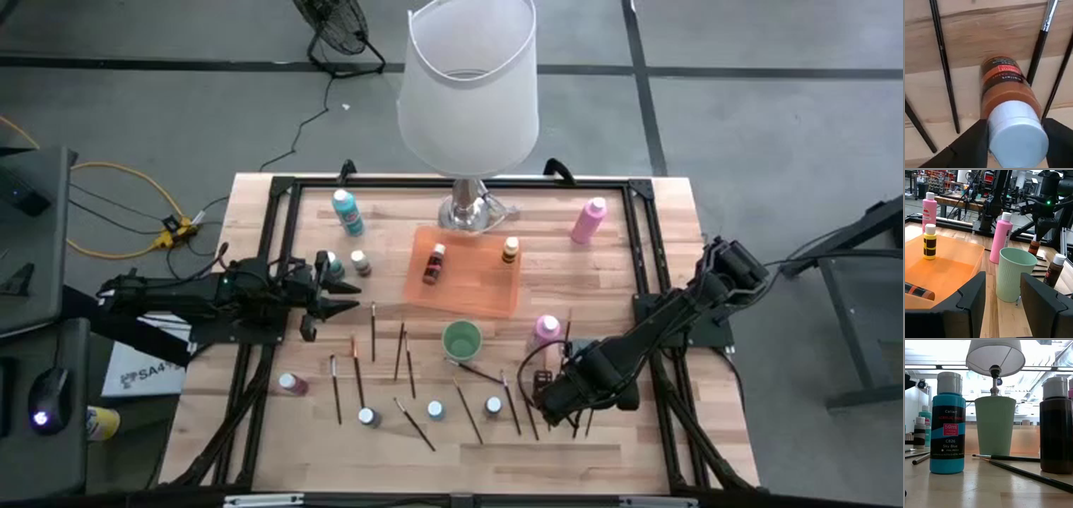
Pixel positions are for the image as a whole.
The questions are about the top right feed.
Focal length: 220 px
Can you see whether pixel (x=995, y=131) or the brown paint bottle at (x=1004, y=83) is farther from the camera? The brown paint bottle at (x=1004, y=83) sits farther back.
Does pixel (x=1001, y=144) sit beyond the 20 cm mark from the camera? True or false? false
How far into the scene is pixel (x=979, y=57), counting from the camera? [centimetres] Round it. It's roughly 18 cm from the lens.
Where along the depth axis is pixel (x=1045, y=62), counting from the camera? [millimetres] Its depth is about 186 mm.
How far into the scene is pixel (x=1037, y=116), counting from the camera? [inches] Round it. About 4 in from the camera.
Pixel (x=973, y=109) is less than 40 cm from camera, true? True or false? true
